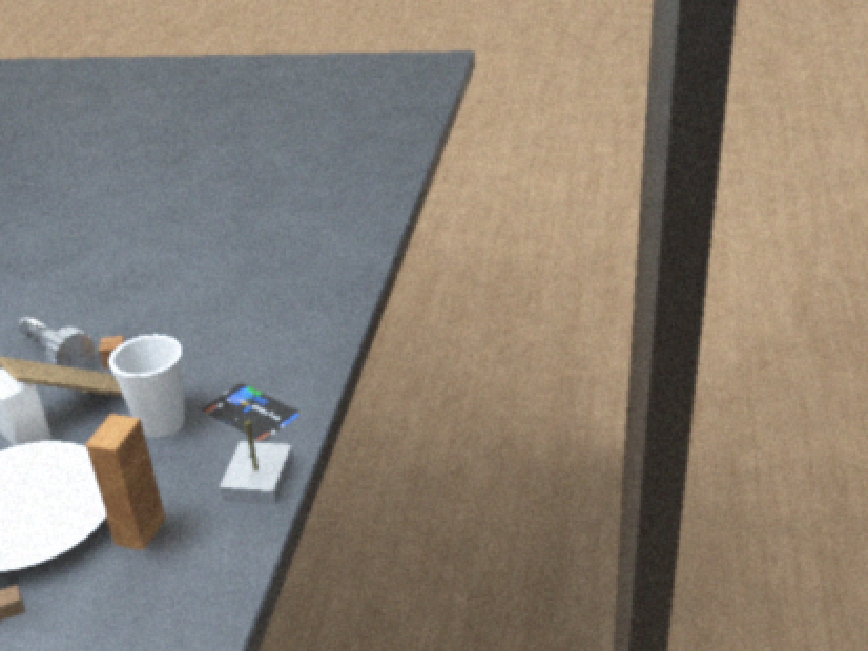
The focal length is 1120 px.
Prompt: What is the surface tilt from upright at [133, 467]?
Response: Approx. 0 deg

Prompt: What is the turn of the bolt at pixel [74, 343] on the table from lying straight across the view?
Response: Approx. 41 deg

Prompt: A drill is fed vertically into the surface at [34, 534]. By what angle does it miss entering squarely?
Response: Approx. 1 deg

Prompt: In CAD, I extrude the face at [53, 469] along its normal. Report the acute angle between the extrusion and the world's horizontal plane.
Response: Approx. 65 deg

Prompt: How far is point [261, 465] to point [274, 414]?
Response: Approx. 3.7 inches

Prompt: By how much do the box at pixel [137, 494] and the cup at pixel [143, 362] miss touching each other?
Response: Approx. 3.8 inches

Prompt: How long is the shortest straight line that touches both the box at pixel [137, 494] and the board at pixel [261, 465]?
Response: Approx. 2.0 inches

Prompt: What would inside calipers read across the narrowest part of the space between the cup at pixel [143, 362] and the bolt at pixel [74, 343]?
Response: Approx. 4.2 inches

